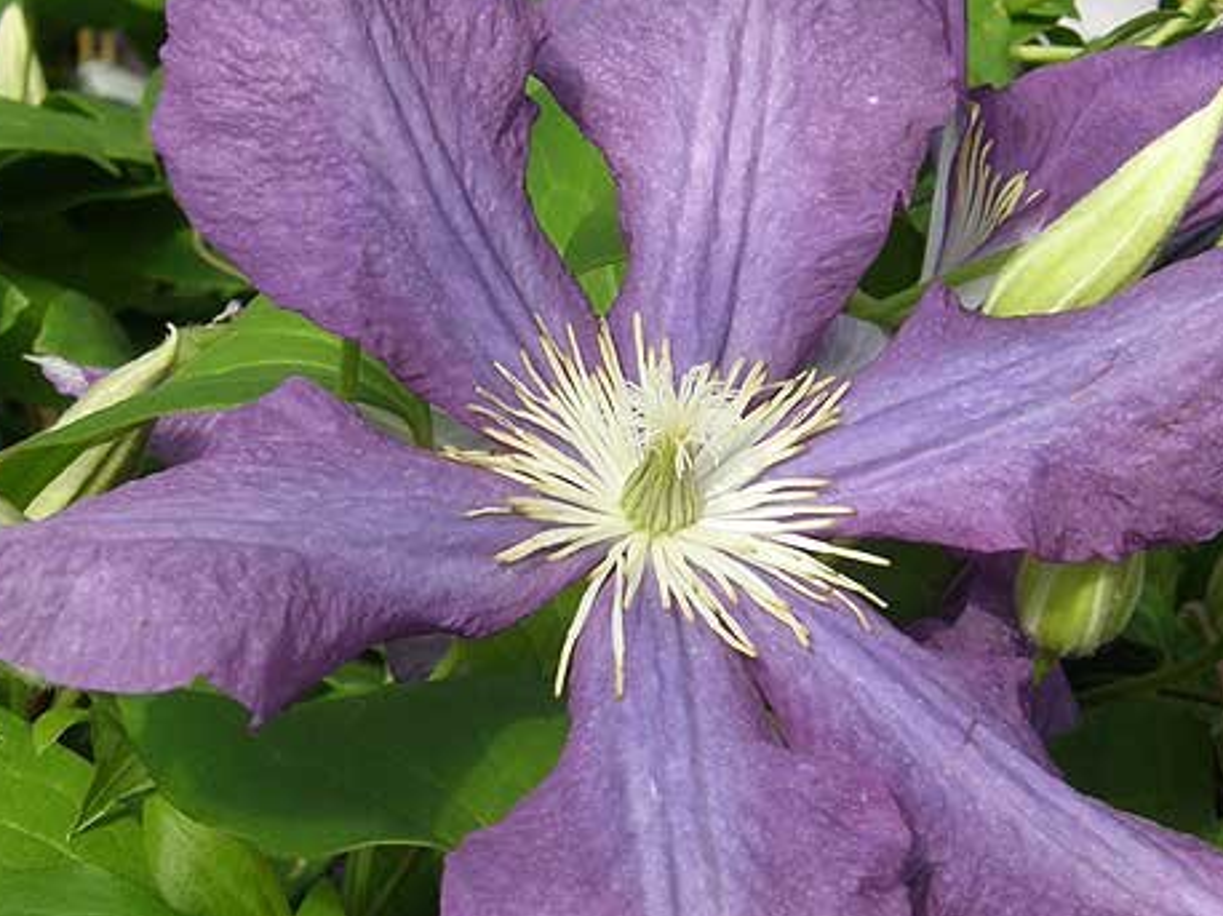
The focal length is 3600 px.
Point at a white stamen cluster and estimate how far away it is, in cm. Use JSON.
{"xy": [666, 484], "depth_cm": 34.5}
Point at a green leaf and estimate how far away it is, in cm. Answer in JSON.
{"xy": [353, 762], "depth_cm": 33.5}
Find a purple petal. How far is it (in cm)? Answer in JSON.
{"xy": [230, 564], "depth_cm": 31.2}
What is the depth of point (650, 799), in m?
0.320
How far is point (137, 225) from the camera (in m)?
0.519
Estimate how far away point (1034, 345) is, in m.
0.343
